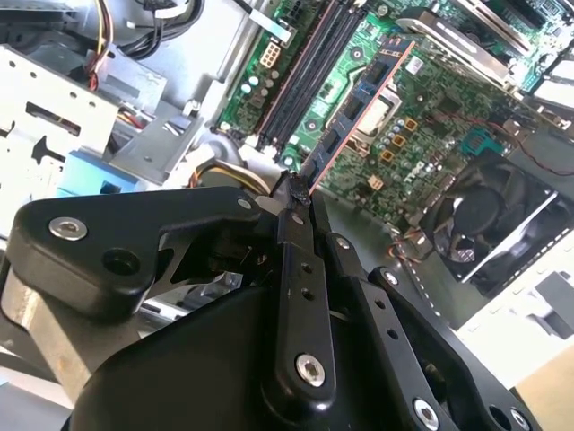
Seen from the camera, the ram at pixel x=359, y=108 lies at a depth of 15.3 centimetres.
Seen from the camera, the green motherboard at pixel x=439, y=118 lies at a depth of 35.0 centimetres.
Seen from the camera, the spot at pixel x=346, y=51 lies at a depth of 31.8 centimetres.
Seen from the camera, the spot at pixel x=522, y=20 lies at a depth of 30.6 centimetres.
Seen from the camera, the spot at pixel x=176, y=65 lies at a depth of 33.4 centimetres.
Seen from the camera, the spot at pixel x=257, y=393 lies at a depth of 6.2 centimetres.
